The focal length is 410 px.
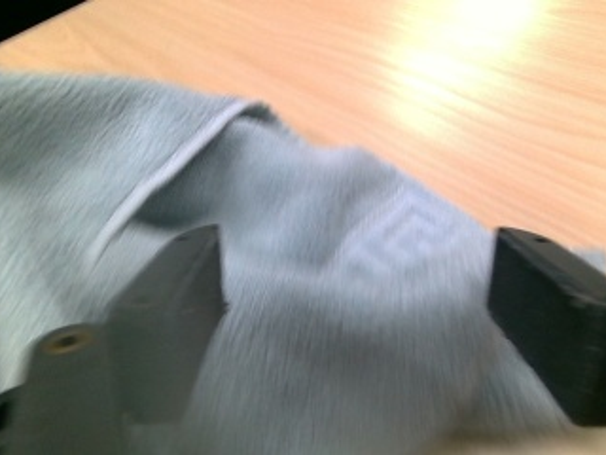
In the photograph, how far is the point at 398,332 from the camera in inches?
5.72

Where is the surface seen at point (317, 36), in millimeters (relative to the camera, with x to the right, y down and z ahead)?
(12, -152, 327)

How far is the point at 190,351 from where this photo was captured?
7.6cm

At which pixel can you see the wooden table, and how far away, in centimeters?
(449, 57), 27.8 centimeters

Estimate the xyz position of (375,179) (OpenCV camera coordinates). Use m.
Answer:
(0.037, -0.025, 0.208)

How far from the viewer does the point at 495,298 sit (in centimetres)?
9.7

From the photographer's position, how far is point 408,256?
0.177m

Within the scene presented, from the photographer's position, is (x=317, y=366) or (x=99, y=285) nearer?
(x=317, y=366)

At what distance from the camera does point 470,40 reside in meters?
0.286

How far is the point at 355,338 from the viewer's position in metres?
0.146

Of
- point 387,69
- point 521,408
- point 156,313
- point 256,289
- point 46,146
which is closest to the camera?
point 156,313

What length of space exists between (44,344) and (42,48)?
18.10 inches

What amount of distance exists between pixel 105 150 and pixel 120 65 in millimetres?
180

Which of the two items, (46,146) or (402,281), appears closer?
(402,281)

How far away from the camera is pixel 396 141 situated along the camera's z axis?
240 mm

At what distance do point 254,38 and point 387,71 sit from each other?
125 mm

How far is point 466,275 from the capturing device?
0.531ft

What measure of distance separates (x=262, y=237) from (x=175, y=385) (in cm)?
12.6
